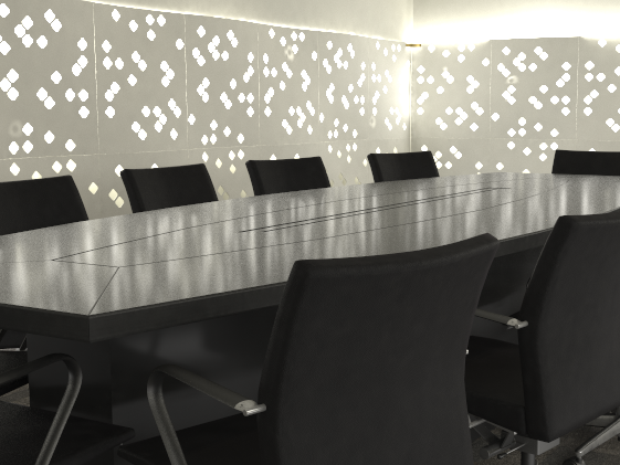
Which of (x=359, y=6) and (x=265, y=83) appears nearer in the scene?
(x=265, y=83)

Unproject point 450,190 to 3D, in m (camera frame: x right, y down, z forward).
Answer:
(0.52, -0.15, 3.59)

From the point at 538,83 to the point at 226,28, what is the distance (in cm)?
229

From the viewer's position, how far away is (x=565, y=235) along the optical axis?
1803mm

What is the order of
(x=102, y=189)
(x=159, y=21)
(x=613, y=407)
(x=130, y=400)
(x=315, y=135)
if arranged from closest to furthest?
1. (x=130, y=400)
2. (x=613, y=407)
3. (x=102, y=189)
4. (x=159, y=21)
5. (x=315, y=135)

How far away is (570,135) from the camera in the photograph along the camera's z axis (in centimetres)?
622

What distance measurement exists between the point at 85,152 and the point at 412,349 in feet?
10.2

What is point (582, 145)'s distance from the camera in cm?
617

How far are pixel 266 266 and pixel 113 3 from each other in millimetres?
2933

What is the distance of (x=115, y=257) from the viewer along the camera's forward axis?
6.58 feet

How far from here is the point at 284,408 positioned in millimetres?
1357

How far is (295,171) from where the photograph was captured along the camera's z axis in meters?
4.05

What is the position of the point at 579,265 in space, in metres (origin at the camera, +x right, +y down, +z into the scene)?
(0.52, 0.06, 1.87)

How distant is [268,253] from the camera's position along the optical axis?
6.71 ft

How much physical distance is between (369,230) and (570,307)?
2.14 ft

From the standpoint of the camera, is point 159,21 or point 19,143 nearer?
point 19,143

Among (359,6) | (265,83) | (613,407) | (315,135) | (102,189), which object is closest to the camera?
(613,407)

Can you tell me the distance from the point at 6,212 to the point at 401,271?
171 centimetres

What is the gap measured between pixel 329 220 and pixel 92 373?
0.96 m

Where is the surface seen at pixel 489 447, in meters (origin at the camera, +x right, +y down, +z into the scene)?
(0.38, 0.46, 2.04)

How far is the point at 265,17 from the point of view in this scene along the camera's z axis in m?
5.44

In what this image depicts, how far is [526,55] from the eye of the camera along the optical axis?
630cm

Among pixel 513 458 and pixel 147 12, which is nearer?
pixel 513 458
